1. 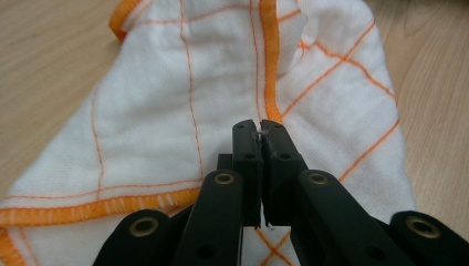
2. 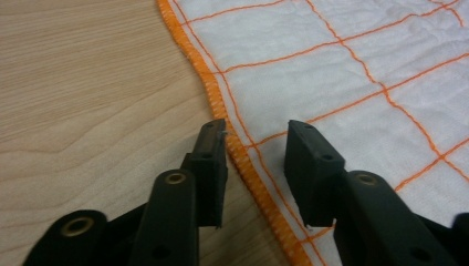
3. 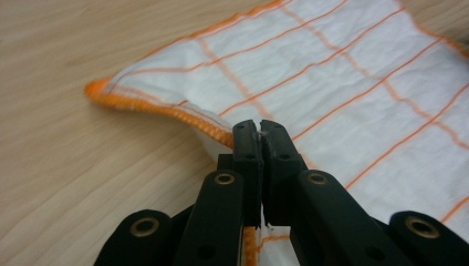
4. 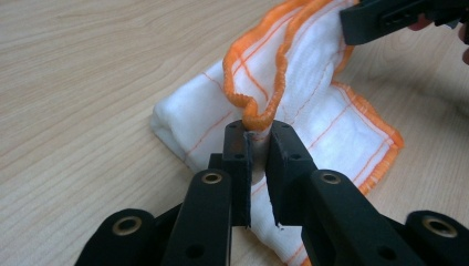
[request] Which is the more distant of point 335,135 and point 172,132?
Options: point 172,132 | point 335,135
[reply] point 335,135
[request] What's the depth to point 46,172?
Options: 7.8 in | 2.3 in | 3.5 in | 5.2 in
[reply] 5.2 in
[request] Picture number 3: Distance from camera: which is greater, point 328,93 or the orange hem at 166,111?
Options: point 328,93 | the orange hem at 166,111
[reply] point 328,93
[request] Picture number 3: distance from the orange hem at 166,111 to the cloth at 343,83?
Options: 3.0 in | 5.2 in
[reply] 5.2 in
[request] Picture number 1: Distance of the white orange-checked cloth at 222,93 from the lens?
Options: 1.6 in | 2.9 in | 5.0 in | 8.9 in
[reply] 5.0 in
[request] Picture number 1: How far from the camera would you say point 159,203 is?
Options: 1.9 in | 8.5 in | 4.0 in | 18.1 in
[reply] 4.0 in
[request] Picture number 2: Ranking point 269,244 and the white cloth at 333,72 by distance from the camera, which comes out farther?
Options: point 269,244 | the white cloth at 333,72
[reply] the white cloth at 333,72
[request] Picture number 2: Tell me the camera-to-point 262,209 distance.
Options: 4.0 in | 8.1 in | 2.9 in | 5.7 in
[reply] 4.0 in
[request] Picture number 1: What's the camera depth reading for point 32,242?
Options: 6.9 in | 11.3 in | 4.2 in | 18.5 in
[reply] 4.2 in
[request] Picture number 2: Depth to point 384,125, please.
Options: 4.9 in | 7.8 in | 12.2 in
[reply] 4.9 in
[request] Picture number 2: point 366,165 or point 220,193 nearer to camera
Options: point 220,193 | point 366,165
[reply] point 220,193
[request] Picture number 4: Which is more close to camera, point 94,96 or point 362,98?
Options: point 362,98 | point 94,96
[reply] point 94,96
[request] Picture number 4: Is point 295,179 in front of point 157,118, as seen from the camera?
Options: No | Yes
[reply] Yes
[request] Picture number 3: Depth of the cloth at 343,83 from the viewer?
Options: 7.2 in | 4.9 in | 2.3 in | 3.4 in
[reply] 7.2 in
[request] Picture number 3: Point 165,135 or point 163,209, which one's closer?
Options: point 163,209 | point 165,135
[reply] point 163,209
